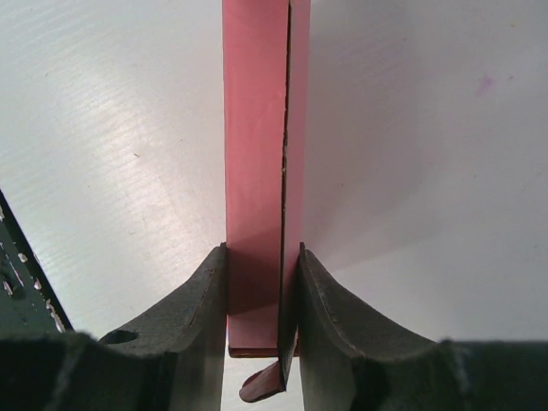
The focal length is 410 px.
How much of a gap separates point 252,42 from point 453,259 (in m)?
0.155

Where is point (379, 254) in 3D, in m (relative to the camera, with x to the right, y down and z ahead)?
(0.055, 0.026, 0.214)

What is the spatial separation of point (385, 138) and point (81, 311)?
195mm

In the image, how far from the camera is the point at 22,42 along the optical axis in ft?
0.705

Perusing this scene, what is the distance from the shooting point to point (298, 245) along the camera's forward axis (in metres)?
0.139

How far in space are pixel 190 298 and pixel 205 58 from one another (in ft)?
0.493

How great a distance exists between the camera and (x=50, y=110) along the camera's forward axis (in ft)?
0.717

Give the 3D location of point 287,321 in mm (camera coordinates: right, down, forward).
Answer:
(4, 38, 133)

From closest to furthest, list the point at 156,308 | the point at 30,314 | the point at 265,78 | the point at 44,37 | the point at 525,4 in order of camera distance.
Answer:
the point at 156,308 → the point at 265,78 → the point at 525,4 → the point at 44,37 → the point at 30,314

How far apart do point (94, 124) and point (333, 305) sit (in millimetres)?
180

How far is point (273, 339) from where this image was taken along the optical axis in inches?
5.30

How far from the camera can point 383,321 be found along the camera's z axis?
84mm

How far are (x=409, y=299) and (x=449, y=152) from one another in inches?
3.09

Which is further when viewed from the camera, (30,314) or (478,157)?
(30,314)

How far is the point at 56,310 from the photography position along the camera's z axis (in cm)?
23.4

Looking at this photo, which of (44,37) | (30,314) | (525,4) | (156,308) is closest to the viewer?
(156,308)

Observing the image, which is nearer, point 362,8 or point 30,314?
point 362,8

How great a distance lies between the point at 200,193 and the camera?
21.8cm

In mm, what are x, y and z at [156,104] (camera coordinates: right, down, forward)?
(-62, -53, 213)

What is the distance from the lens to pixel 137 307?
0.230m

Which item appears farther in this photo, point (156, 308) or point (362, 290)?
point (362, 290)

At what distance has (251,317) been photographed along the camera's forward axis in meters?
0.135

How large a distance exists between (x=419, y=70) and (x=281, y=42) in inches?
4.31
